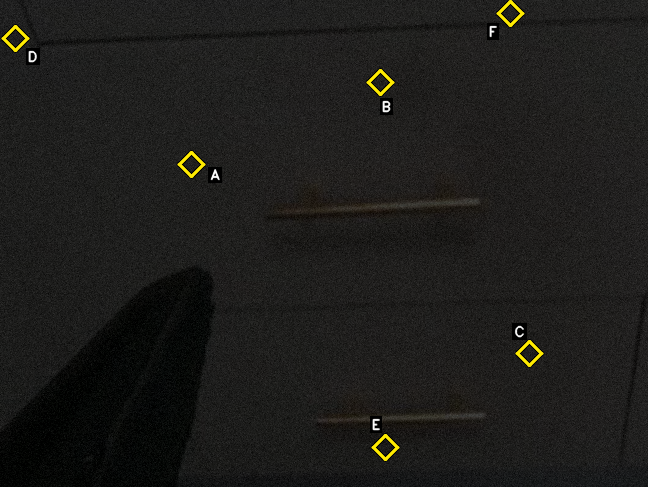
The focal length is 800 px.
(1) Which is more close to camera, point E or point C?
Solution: point C
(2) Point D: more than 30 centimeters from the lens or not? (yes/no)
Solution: yes
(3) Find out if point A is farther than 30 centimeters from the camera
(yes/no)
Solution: yes
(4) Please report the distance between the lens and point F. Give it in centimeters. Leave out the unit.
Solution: 47.5
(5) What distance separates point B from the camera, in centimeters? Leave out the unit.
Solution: 51.5
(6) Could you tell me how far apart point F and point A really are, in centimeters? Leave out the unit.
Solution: 23.6
